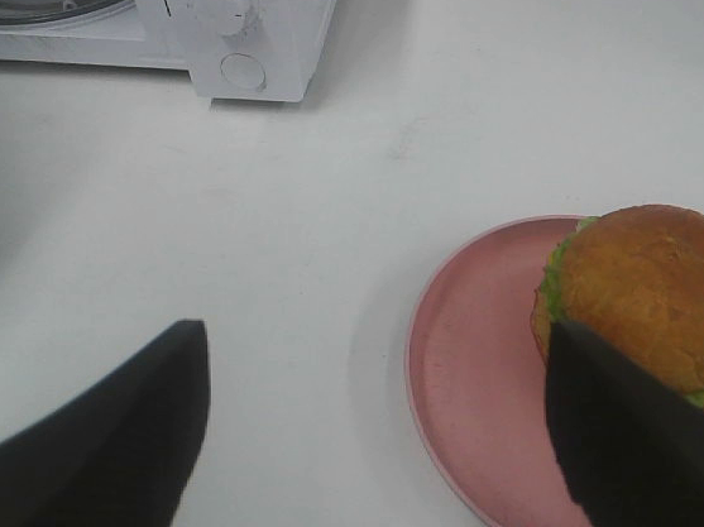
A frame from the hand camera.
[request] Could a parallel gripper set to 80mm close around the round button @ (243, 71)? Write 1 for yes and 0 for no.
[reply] 1
